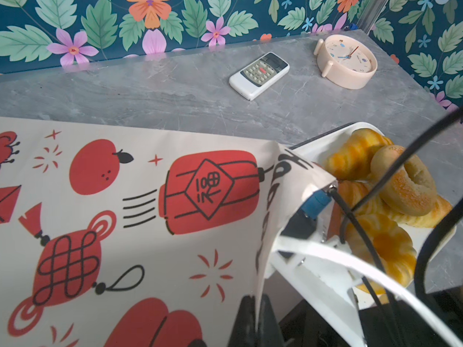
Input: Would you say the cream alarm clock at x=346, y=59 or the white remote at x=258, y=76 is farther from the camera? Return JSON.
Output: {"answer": "cream alarm clock"}
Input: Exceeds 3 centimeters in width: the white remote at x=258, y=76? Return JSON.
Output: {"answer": true}
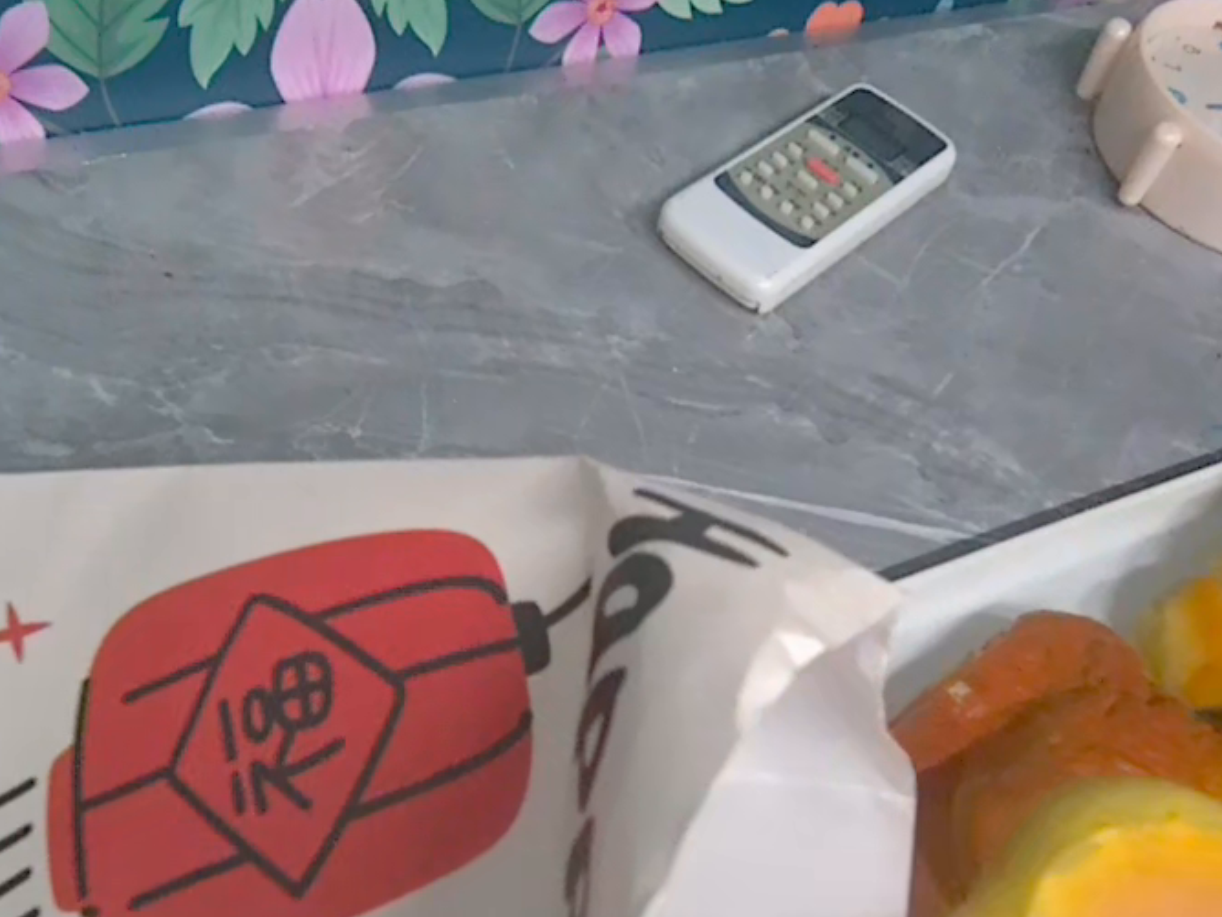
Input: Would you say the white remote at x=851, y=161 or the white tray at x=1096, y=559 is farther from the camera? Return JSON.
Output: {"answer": "white remote"}
